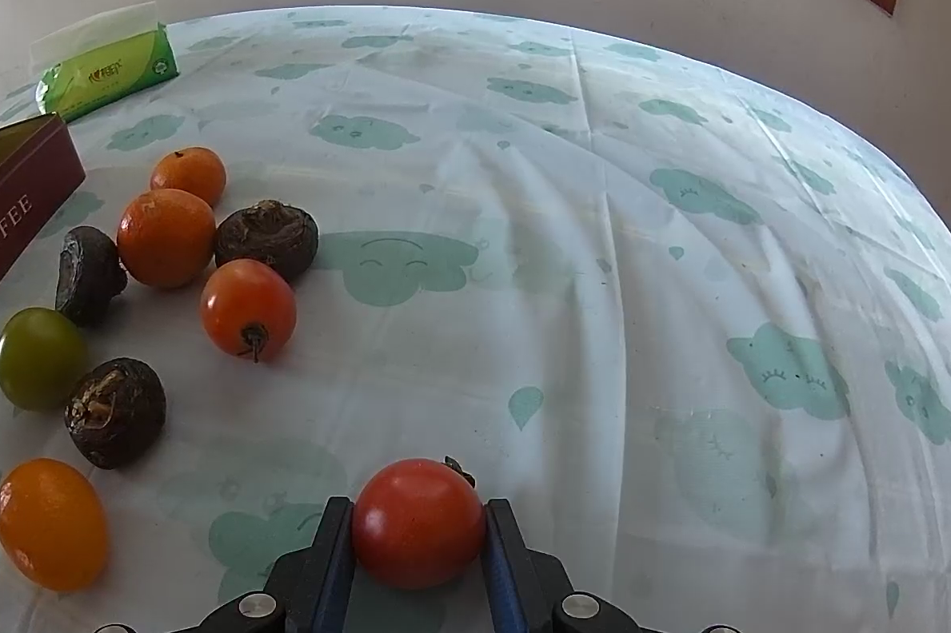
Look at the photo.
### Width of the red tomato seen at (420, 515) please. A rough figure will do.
3 cm

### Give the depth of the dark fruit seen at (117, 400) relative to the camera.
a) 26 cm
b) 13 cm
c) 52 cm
b) 13 cm

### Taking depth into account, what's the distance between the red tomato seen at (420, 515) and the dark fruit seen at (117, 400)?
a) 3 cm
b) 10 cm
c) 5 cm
b) 10 cm

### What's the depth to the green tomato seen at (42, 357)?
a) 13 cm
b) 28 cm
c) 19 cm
a) 13 cm

